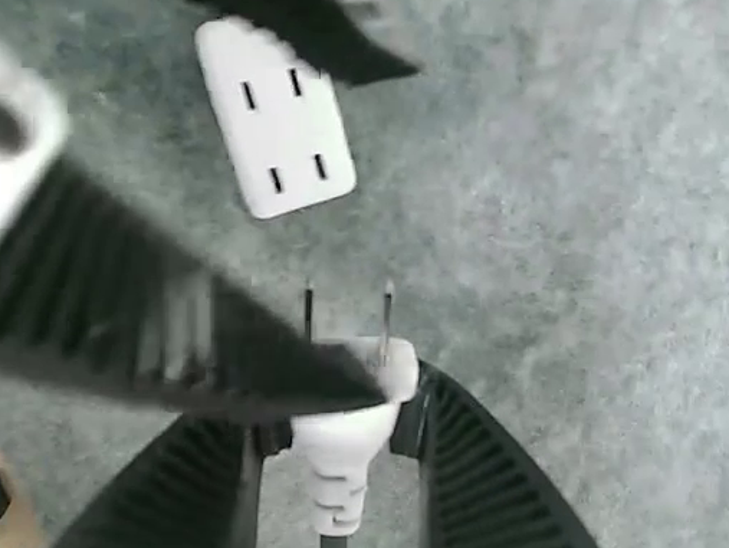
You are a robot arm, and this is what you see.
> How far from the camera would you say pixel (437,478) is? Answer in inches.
Roughly 3.7 in.
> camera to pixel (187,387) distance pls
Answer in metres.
Looks like 0.067 m.
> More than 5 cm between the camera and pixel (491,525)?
Yes
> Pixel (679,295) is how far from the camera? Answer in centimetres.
22.6 cm.
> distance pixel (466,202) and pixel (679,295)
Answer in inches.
Roughly 3.5 in.
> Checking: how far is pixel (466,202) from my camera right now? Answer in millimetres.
Looks like 200 mm.
